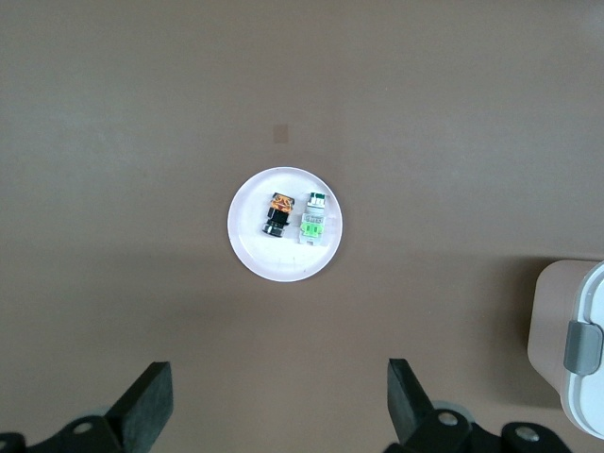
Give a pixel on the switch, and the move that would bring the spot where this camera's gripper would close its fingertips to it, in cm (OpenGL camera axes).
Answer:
[278, 213], offset (-3.0, 8.9, -40.9)

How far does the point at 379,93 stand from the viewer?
578 mm

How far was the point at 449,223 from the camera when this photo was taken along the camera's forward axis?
594 mm

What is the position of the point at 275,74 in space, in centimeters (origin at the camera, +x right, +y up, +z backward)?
(-4.8, 25.0, -58.1)

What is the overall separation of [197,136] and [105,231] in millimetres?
226

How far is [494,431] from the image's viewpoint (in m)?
0.624

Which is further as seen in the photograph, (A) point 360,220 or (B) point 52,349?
(B) point 52,349

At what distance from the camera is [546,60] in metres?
0.565

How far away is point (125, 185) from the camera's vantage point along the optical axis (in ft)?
1.990

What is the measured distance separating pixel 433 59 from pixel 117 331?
27.27 inches

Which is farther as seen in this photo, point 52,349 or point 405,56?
point 52,349

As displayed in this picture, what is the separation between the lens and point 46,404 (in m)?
0.648

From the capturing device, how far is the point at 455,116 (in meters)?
0.578

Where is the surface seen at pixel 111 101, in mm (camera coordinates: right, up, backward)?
(-316, 212, -594)

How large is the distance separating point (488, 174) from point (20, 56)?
0.783 meters

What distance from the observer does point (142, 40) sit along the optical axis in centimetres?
58.3

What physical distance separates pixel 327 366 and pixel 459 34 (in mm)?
579
